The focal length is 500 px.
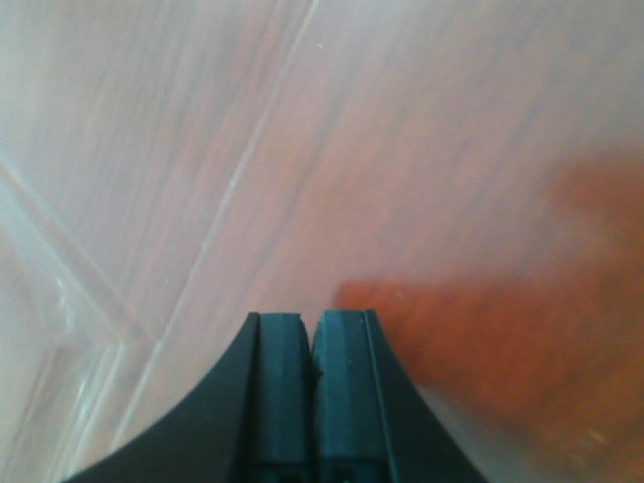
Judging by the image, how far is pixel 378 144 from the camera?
4.68 inches

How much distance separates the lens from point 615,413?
0.093m

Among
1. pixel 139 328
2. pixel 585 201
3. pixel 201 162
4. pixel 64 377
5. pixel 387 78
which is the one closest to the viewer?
pixel 585 201

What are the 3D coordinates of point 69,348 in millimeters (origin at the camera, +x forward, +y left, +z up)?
(207, 100, -53)

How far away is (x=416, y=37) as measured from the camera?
0.111m

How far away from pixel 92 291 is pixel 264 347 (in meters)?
0.125

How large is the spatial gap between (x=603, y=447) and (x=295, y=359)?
2.38 inches

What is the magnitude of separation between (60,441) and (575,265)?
20.7cm

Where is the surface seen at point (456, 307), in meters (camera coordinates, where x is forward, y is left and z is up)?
(0.111, -0.032, -0.019)

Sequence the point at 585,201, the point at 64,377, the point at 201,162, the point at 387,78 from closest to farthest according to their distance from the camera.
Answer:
1. the point at 585,201
2. the point at 387,78
3. the point at 201,162
4. the point at 64,377

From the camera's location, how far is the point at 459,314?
11.1 centimetres

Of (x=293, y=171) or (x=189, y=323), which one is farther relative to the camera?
(x=189, y=323)

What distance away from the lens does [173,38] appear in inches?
6.24

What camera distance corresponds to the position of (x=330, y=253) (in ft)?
0.424

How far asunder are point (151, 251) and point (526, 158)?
124mm

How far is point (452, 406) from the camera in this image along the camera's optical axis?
11.4 centimetres

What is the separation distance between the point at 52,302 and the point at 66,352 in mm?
22

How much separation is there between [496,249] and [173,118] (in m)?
0.109

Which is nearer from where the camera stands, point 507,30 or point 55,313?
point 507,30

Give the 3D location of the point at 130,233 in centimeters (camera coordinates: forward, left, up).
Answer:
(17.8, 6.4, -0.5)

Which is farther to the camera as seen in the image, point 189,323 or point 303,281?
point 189,323

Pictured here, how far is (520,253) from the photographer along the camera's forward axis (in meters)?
0.104

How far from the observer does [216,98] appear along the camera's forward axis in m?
0.150
